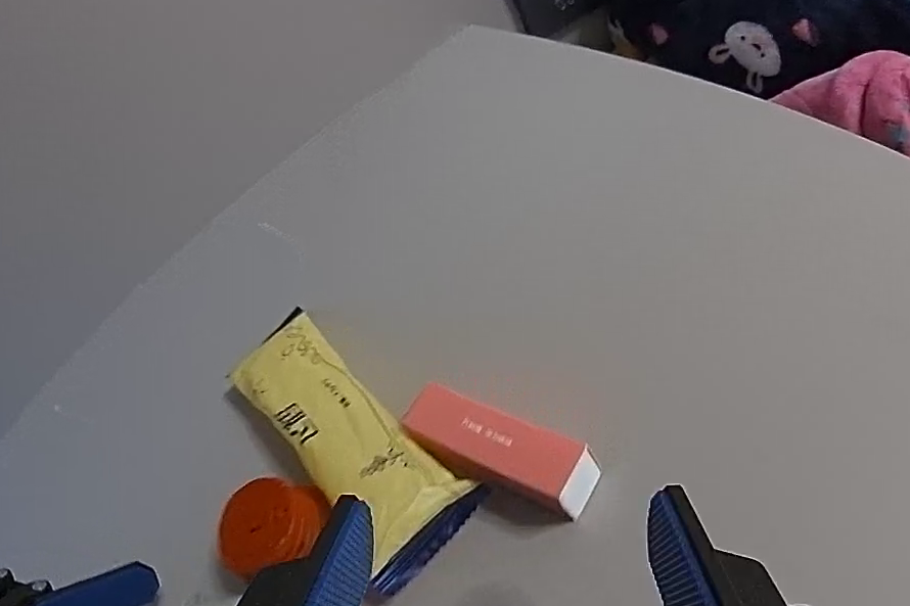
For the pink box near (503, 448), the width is 2.2 cm.
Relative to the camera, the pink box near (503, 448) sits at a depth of 19.1 cm.
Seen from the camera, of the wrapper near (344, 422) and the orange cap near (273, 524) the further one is the wrapper.
